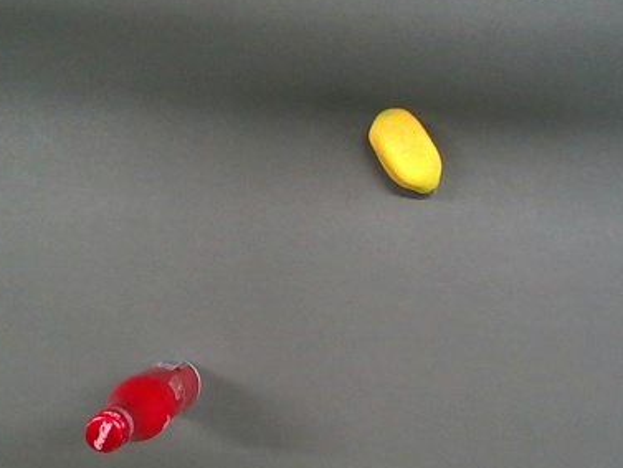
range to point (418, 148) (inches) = 23.0
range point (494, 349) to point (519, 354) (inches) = 1.0
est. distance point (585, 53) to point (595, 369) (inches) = 11.9
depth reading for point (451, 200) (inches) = 24.7
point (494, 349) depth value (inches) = 24.5
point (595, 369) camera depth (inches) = 24.4
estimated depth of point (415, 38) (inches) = 25.0
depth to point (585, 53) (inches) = 24.7
